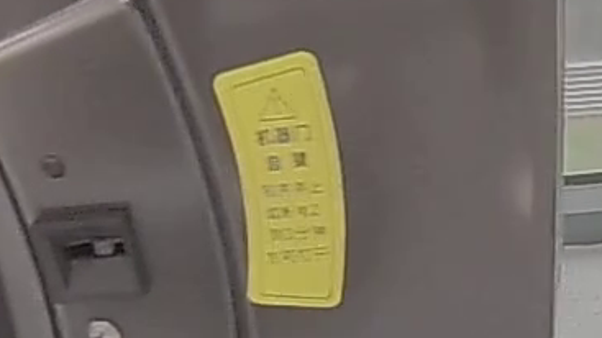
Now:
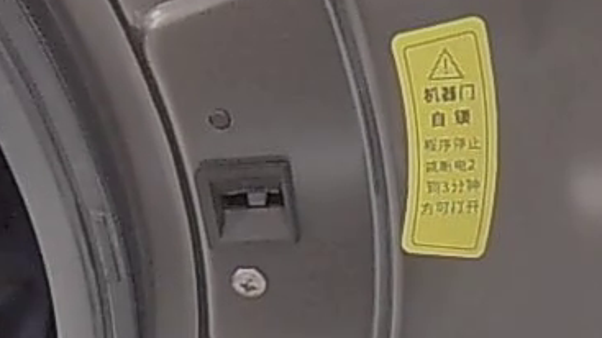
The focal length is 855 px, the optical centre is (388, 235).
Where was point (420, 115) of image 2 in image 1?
[254, 159]
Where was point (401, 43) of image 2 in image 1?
[224, 84]
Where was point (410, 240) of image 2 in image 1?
[257, 290]
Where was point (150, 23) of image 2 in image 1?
out of view
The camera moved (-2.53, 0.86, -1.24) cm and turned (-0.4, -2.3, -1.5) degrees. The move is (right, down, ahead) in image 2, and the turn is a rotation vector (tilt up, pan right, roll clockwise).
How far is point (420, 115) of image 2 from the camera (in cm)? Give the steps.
Same point in image 1: (254, 159)
Lens distortion: small
With the camera's turn undone = (254, 159) rotated by (0.4, 2.3, 1.5) degrees = (291, 150)
Parallax in x = 291 - 420 = -129 px
Pixels from centre = 291 - 388 = -97 px
Depth = (focal length · move right - pixels from centre · move ahead) / parallax = (855 · (-2.53) - (-97) · (-1.24)) / (-129) = (-2163.15 - 120.28) / (-129) = -2283.43 / (-129) = 17.7 cm
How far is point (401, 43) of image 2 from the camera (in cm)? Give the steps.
Same point in image 1: (224, 84)
Lens distortion: small
With the camera's turn undone = (224, 84) rotated by (0.4, 2.3, 1.5) degrees = (263, 75)
Parallax in x = 263 - 401 = -138 px
Pixels from centre = 263 - 388 = -125 px
Depth = (focal length · move right - pixels from centre · move ahead) / parallax = (855 · (-2.53) - (-125) · (-1.24)) / (-138) = (-2163.15 - 155) / (-138) = -2318.15 / (-138) = 16.8 cm
